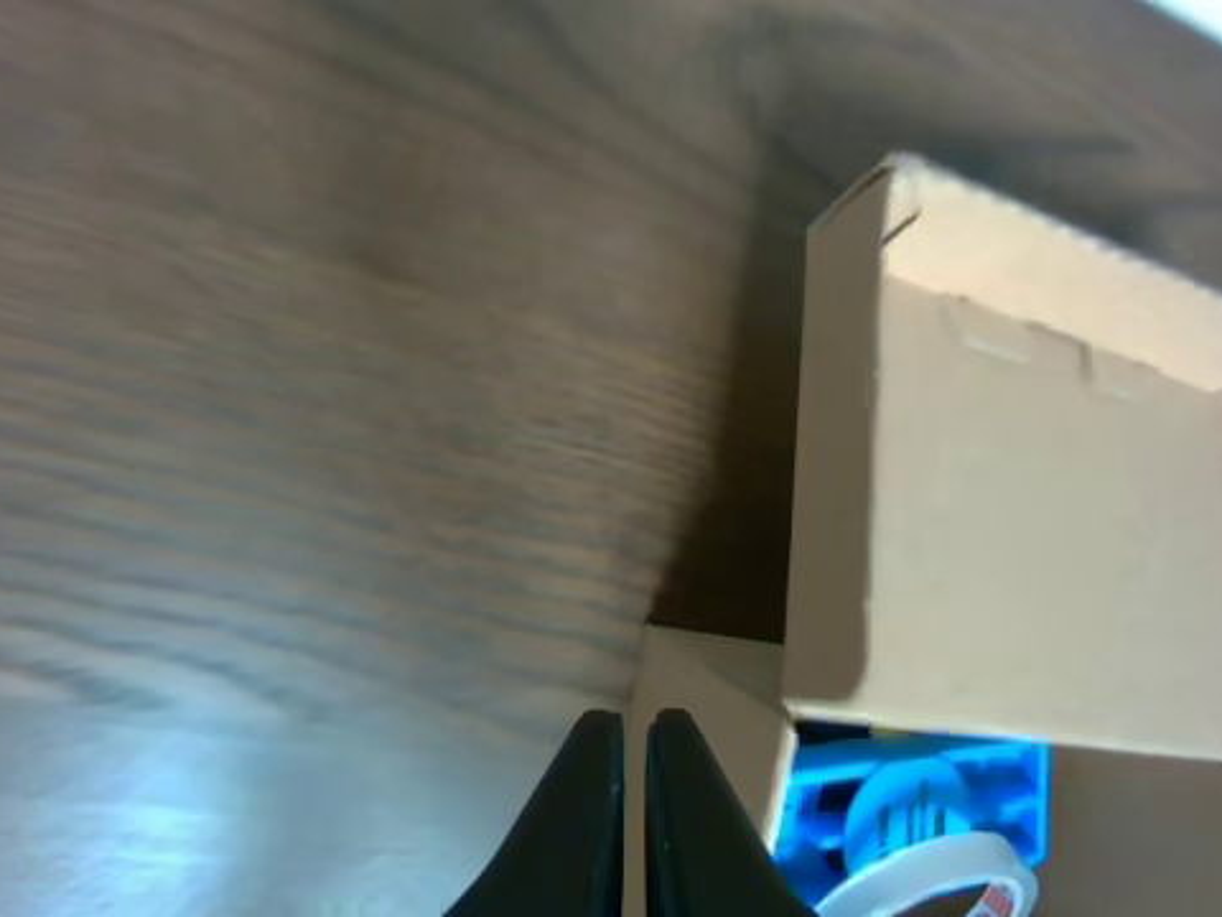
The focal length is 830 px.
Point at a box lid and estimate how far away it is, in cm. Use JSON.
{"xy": [1032, 513], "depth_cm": 24.6}
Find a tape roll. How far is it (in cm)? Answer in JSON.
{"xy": [930, 877], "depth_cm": 26.2}
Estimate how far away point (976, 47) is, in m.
0.333
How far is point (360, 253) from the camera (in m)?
0.256
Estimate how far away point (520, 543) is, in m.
0.279
